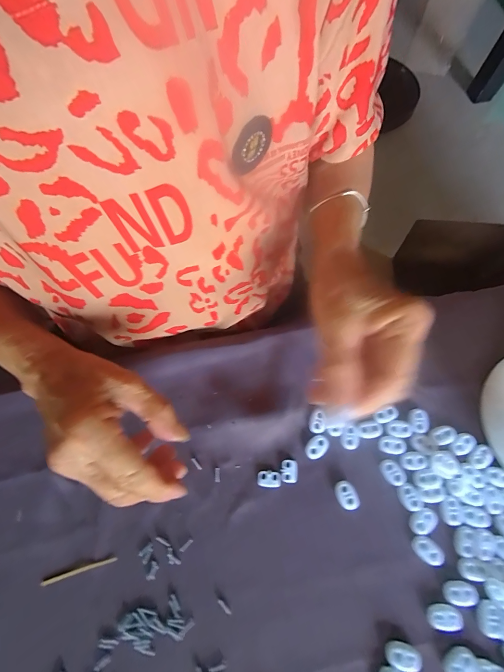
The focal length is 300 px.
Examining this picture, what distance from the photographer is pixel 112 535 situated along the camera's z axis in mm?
252

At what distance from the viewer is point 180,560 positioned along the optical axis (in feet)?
0.804

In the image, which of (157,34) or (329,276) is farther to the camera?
(329,276)

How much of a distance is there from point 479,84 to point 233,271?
1498mm

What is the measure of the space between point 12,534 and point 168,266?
0.858 ft

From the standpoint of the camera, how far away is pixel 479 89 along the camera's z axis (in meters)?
1.110

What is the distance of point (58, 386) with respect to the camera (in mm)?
193

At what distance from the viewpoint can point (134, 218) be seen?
186mm

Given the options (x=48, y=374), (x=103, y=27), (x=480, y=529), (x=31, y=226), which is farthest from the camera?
(x=480, y=529)

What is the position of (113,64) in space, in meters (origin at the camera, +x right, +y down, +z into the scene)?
(-0.060, -0.117, 0.128)

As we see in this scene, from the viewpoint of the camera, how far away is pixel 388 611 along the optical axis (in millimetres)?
234

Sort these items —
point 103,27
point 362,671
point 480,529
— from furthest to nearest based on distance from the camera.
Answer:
point 480,529 → point 362,671 → point 103,27

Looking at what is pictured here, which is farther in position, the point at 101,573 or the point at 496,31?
the point at 496,31

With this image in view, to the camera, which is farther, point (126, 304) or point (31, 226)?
point (126, 304)

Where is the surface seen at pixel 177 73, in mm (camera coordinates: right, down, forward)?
(-36, -126, 143)

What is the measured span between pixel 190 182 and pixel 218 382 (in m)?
0.183

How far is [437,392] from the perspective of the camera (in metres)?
0.290

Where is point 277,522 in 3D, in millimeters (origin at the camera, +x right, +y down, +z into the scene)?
(22, 163, 259)

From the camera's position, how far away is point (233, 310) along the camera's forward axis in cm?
30.9

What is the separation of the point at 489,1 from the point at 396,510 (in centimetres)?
229.5

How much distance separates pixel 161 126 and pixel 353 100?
0.496 feet

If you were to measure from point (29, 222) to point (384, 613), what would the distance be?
371 millimetres

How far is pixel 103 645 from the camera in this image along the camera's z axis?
0.734 feet
